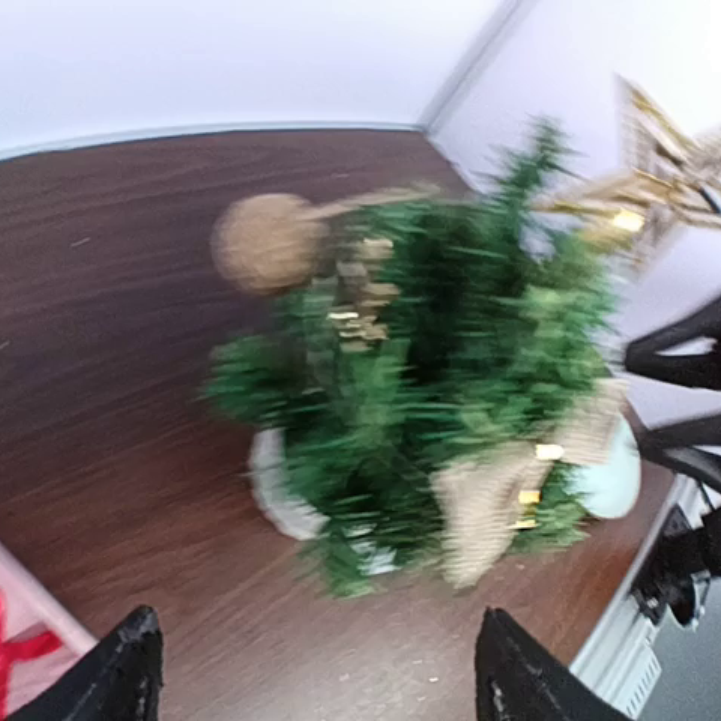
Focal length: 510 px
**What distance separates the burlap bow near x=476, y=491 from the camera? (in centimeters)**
15.7 centimeters

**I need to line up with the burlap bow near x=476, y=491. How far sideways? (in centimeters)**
5.2 centimeters right

